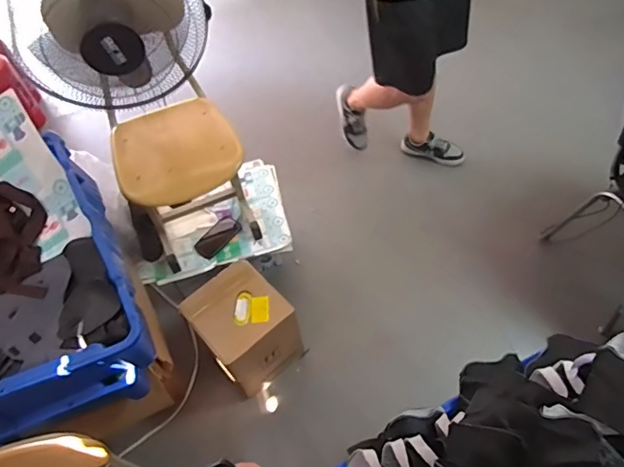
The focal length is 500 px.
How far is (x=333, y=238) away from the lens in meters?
2.220

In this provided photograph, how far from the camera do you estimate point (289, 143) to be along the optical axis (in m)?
2.542

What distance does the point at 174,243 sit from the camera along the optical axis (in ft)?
5.742

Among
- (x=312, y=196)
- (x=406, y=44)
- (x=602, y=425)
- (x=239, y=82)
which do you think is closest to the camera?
(x=602, y=425)

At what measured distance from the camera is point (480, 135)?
82.91 inches

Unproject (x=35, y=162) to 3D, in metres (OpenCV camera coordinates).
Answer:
(-0.704, -0.177, 1.312)

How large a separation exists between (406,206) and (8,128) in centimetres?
155.3

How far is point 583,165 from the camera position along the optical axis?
1.882 meters

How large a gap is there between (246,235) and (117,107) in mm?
560

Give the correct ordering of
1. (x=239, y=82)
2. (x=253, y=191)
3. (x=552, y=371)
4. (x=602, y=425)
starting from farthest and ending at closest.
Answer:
1. (x=239, y=82)
2. (x=253, y=191)
3. (x=552, y=371)
4. (x=602, y=425)

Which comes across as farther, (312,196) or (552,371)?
(312,196)

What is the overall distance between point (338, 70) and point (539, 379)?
184.4cm

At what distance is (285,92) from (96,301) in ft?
5.614

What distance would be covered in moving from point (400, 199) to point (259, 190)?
75.2 cm

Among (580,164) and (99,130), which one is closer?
(580,164)

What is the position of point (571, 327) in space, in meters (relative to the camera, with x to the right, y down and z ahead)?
(0.942, 0.344, 1.780)

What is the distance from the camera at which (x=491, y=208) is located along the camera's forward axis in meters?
2.103

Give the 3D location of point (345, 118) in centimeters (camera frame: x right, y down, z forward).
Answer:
(13.6, -46.5, 208.7)

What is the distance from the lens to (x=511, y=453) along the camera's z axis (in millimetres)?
824

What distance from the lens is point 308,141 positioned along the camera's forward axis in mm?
2511

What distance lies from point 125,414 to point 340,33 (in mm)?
1962

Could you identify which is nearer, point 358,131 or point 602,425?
point 602,425

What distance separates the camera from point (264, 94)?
2613mm
